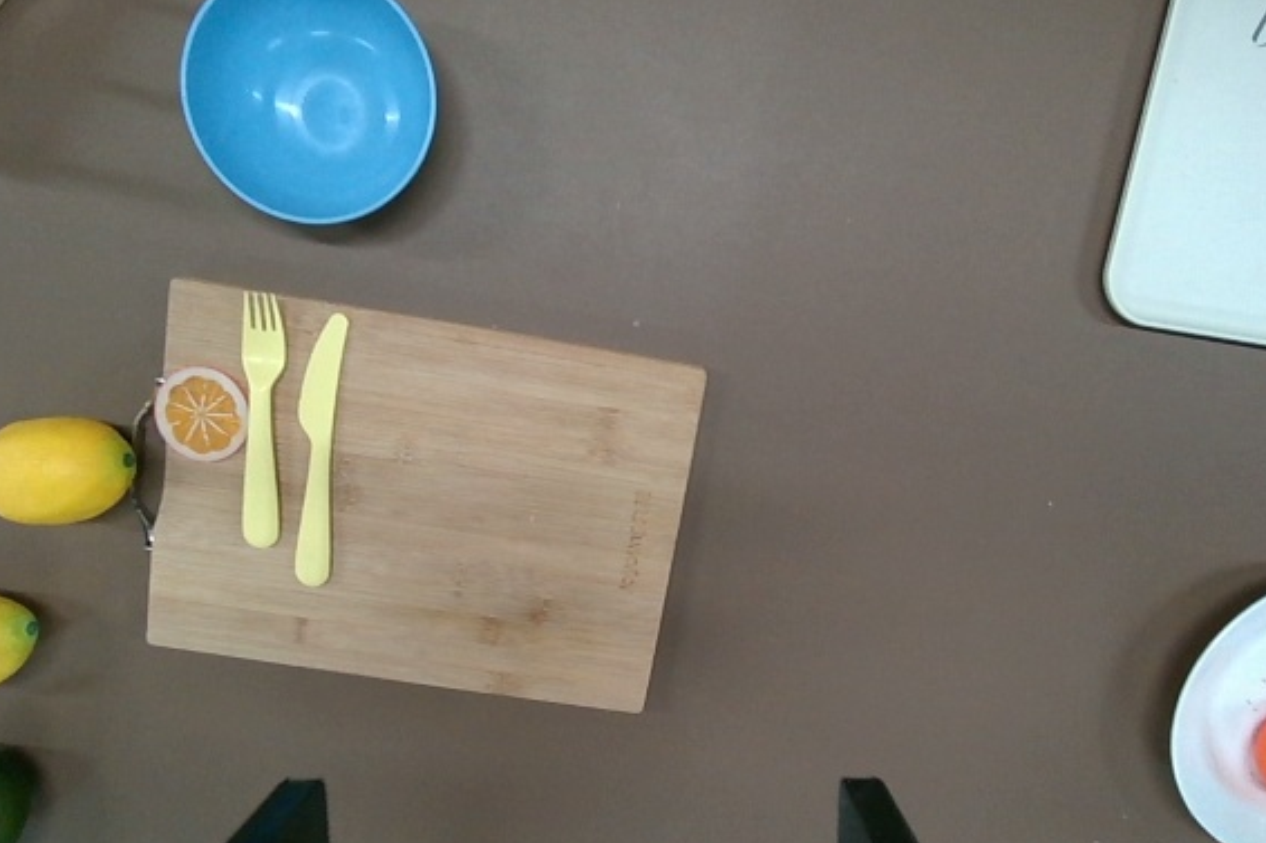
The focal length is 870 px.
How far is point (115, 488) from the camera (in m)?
0.517
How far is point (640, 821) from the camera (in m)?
0.619
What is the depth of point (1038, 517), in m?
0.591
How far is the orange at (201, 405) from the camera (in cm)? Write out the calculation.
Real size ≈ 5.7 cm
Edge pixels: (201, 367), (201, 459)
Apparent size = 459 − 367 = 92 px
Distance from the camera = focal length × real size / apparent size = 870 × 5.7 / 92 = 53.9 cm
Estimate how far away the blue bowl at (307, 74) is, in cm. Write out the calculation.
Real size ≈ 13.3 cm
Edge pixels: (182, 90), (435, 90)
Apparent size = 435 − 182 = 253 px
Distance from the camera = focal length × real size / apparent size = 870 × 13.3 / 253 = 45.7 cm
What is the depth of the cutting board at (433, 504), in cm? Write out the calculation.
Real size ≈ 32.3 cm
Edge pixels: (166, 462), (674, 542)
Apparent size = √((674 − 166)² + (542 − 462)²) = 514 px
Distance from the camera = focal length × real size / apparent size = 870 × 32.3 / 514 = 54.7 cm
